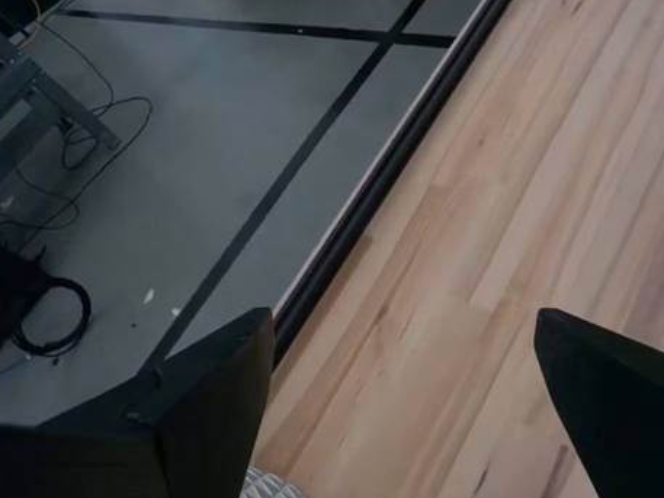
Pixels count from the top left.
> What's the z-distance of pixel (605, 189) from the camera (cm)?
Pixel (605, 189) sits about 39.7 cm away.
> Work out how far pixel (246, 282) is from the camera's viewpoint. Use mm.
The camera is 1688 mm from pixel (246, 282).
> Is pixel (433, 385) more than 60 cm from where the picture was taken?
No.
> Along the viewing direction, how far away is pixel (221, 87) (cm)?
About 246.2 cm.
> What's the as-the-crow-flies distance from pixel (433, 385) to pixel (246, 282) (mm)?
approx 1370 mm
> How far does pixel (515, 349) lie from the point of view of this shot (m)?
Around 0.360 m.
